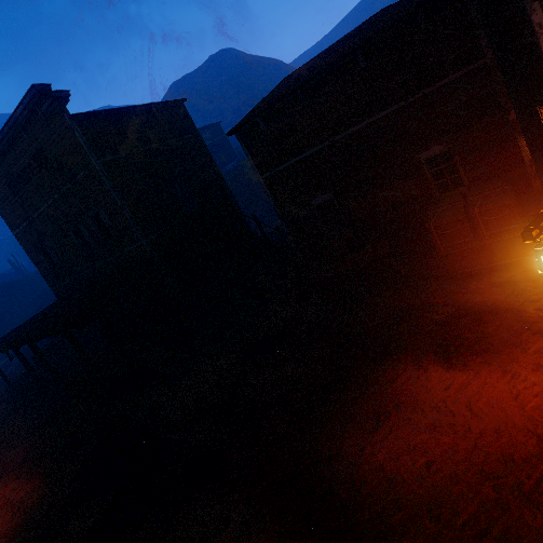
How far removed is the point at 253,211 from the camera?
36272mm

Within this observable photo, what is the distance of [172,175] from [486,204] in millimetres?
13982

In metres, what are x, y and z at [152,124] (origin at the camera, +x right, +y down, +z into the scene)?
(-6.38, -7.89, 17.44)

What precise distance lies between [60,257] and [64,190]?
461 centimetres

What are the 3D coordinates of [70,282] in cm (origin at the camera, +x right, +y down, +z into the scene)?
(-1183, 58, 1947)

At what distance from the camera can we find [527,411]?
610 cm

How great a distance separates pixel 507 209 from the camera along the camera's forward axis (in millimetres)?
9146

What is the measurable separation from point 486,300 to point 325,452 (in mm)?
5357

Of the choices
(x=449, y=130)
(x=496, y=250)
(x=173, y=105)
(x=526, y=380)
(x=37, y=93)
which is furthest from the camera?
(x=173, y=105)

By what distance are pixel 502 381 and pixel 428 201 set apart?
6.67 metres

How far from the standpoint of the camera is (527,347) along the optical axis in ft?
23.7

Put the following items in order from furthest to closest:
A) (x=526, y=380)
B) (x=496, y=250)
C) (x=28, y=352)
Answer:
(x=28, y=352) → (x=496, y=250) → (x=526, y=380)

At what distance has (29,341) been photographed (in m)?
15.0

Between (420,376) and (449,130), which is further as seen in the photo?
(449,130)

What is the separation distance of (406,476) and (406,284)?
21.2ft

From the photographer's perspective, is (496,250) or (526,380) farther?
(496,250)

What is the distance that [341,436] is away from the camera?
736cm

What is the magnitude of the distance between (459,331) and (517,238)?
317cm

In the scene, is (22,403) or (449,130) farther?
(22,403)

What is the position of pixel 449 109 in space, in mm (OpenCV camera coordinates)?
(5184, -4803, 10266)

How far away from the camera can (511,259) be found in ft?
31.9

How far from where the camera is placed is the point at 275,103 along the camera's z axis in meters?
11.8

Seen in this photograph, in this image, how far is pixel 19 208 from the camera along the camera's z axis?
1819 cm
